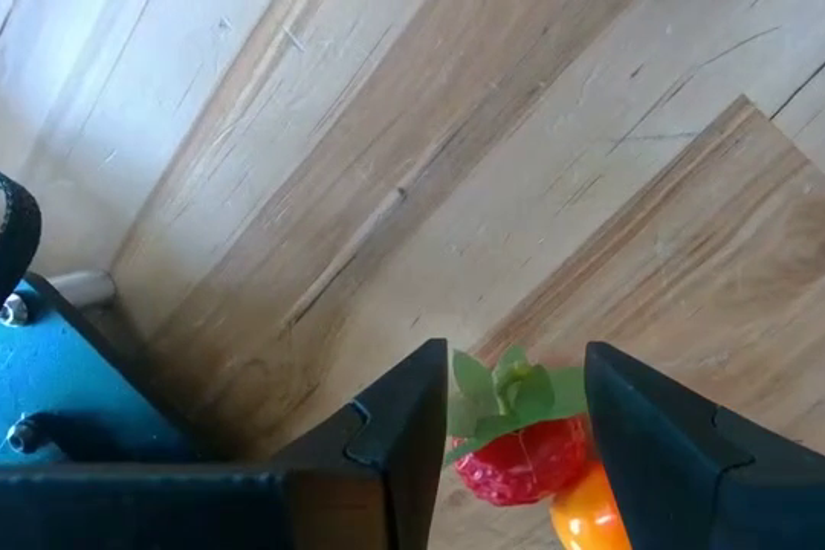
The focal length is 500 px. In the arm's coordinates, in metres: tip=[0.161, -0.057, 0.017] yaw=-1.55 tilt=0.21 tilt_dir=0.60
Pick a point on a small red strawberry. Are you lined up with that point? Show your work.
Small red strawberry: at (509, 443)
Where the gripper would land: (516, 338)
Error right in the picture ~ -0.001 m
Error up in the picture ~ -0.018 m
Picture right, in the arm's axes = (cos(yaw), sin(yaw)) = (cos(-1.55), sin(-1.55)) = (0.021, -1.000)
Picture up, in the arm's axes = (-sin(yaw), cos(yaw)) = (1.000, 0.021)
Move = error right * picture right + error up * picture up = -0.001 * (0.021, -1.000) + (-0.018) * (1.000, 0.021) = (-0.018, 0.001) m
New position = tip + move = (0.161, -0.057) + (-0.018, 0.001) = (0.143, -0.056) m
Length of the move = sqrt((-0.018)**2 + 0.001**2) = 0.018 m
Lined up (within 0.02 m)? 0.018 < 0.02, so yes
